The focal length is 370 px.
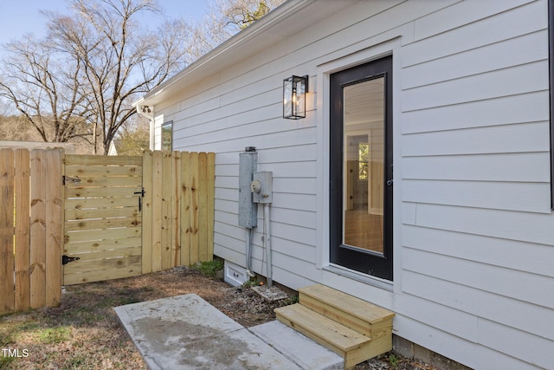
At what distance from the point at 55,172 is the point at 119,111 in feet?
51.6

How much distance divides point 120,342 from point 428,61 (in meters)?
3.02

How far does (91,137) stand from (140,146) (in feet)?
14.5

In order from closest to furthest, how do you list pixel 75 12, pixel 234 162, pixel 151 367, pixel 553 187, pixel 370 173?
pixel 553 187 → pixel 151 367 → pixel 370 173 → pixel 234 162 → pixel 75 12

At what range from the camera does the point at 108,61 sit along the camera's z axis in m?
17.2

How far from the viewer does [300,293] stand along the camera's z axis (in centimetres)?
318

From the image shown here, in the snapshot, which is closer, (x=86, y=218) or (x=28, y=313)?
(x=28, y=313)

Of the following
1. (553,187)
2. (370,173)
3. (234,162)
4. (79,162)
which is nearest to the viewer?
(553,187)

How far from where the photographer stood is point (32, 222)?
3.50m

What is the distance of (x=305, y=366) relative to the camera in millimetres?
2338

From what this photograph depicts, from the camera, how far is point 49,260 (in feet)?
11.8

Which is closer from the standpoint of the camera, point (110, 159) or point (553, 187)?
point (553, 187)

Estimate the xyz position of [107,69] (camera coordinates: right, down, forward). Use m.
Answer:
(-7.97, -5.42, 17.25)

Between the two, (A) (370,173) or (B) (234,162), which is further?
(B) (234,162)

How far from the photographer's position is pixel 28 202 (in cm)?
350

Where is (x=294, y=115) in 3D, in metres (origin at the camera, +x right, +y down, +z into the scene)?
(0.17, -0.68, 3.59)

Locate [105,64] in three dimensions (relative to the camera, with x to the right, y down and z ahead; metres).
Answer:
(-8.06, -5.64, 17.19)

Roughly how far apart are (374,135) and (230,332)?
1939 mm

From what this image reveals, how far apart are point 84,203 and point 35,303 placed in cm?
117

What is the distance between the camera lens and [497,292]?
211 cm

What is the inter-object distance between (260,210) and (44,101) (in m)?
19.2

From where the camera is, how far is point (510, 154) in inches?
80.6

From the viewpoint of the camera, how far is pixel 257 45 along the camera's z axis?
4.17 meters
